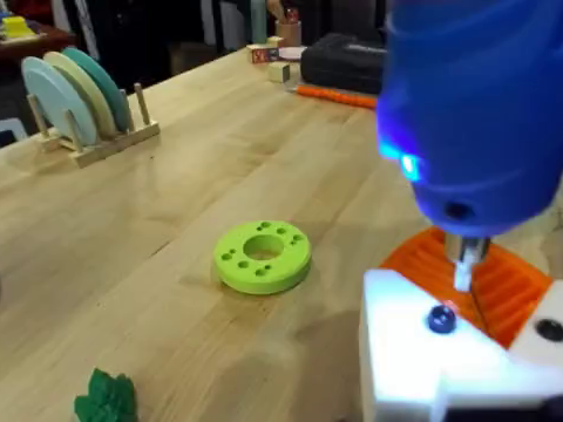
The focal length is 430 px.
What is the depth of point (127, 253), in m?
0.410
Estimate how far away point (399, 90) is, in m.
0.084
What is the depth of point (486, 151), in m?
0.083
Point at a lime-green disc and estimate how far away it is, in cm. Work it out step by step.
Pixel: (262, 252)
Edges: (214, 257), (310, 257)
Span in pixels = 310 − 214 = 96 px
Physical span ≈ 8.6 cm
Distance from the camera = focal length × physical span / span in pixels = 430 × 8.6 / 96 = 38.5 cm
